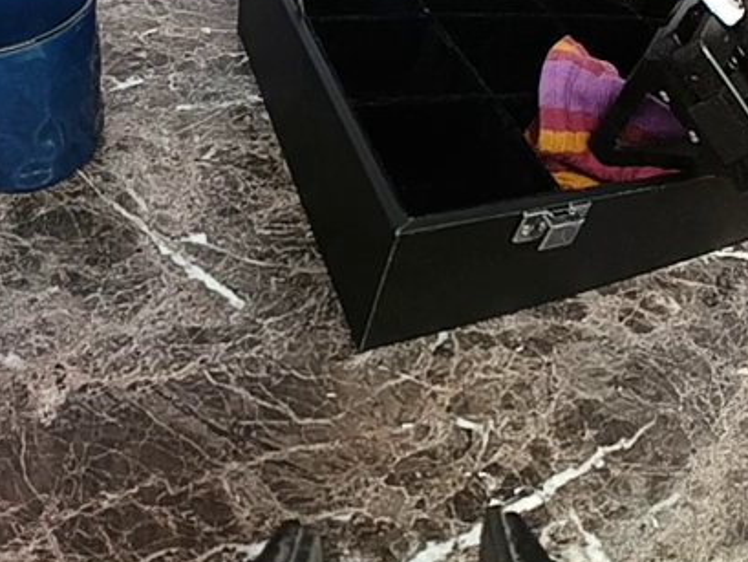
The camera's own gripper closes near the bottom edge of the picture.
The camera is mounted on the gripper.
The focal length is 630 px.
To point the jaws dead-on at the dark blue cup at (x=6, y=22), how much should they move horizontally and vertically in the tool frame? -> 19.9 centimeters left, then 6.4 centimeters up.
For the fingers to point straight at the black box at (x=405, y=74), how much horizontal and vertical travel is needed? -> 0.6 centimeters right, then 1.6 centimeters up.
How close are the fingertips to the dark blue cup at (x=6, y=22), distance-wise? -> 30.6 centimeters.
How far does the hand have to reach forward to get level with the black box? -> 28.2 centimeters.
